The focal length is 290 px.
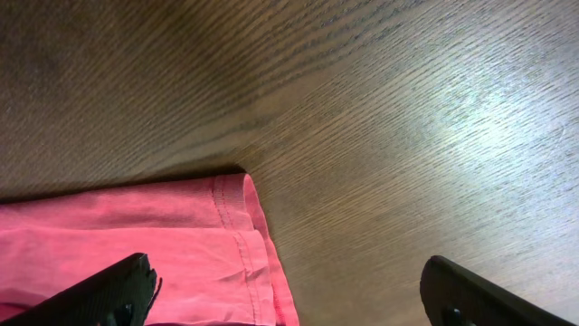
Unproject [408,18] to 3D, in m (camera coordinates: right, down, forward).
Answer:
(0.055, -0.065, 0.132)

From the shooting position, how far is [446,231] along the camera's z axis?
206mm

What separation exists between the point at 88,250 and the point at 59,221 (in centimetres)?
3.3

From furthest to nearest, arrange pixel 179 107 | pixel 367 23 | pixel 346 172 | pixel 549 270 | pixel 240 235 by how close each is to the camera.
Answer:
1. pixel 549 270
2. pixel 240 235
3. pixel 346 172
4. pixel 179 107
5. pixel 367 23

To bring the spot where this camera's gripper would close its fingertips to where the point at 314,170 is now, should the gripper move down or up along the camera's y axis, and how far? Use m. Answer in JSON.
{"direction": "up", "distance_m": 0.030}

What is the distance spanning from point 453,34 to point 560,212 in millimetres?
154

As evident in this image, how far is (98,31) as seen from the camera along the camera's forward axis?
13.5cm

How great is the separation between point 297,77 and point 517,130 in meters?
0.127

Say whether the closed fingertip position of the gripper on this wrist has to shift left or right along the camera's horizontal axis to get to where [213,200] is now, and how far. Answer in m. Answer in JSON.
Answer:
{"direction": "left", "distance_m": 0.047}

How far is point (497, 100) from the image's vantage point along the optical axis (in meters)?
0.153

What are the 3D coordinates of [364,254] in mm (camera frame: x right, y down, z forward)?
(58, 69, 219)

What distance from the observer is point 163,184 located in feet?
0.598

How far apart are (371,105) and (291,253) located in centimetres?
12.3

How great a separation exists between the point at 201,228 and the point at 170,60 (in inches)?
4.39

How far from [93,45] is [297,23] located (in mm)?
98

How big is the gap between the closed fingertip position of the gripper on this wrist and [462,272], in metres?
0.051

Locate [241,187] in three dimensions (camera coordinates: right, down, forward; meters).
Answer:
(-0.027, 0.015, 0.173)

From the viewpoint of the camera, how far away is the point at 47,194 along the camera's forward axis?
19.0 cm

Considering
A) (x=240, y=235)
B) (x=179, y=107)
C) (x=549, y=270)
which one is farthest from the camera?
(x=549, y=270)

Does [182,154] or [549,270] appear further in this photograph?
[549,270]

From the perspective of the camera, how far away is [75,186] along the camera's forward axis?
186mm

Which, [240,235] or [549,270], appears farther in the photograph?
[549,270]

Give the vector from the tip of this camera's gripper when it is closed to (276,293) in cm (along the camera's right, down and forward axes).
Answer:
(-0.8, 7.4, 14.6)

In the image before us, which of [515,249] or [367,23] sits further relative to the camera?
[515,249]

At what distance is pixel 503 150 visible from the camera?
0.556 ft

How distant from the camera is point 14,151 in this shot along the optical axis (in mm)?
172

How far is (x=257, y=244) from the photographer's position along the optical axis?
0.687 ft
